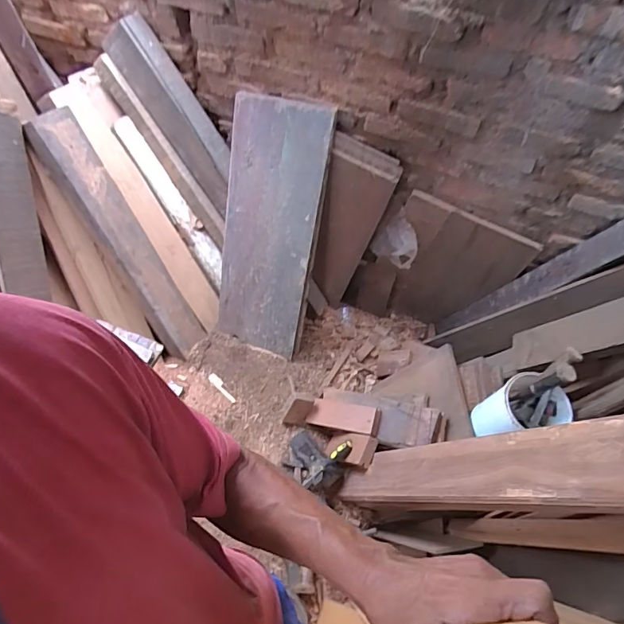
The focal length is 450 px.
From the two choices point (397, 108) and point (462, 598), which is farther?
point (397, 108)

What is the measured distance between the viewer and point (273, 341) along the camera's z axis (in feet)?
4.90

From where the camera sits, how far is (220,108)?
1.36 metres

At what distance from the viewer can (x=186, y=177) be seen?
4.669ft

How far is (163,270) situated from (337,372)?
2.119 feet

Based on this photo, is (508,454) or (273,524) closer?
(273,524)

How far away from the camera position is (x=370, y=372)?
1591mm

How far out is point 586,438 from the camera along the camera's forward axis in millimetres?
665

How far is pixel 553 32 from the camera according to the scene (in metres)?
0.92

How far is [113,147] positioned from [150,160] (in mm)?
117

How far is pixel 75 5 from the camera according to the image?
1.25 meters

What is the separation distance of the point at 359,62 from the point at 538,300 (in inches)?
30.49

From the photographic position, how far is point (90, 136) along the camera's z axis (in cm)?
122.4

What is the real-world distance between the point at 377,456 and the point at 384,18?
3.294 ft

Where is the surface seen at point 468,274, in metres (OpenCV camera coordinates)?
(0.505, -0.109, 1.499)

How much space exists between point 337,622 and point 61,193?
1.28 m

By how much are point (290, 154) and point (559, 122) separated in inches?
24.50

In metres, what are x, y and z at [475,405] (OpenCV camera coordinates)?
(0.449, 0.266, 1.231)

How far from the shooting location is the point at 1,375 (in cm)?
20.9

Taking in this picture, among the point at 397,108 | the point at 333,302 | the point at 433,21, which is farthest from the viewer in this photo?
the point at 333,302

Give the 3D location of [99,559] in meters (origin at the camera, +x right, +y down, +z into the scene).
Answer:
(-0.111, 0.130, 0.221)

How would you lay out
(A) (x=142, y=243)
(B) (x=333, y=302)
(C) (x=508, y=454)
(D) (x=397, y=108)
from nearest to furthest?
(C) (x=508, y=454), (D) (x=397, y=108), (A) (x=142, y=243), (B) (x=333, y=302)

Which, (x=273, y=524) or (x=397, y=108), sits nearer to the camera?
(x=273, y=524)
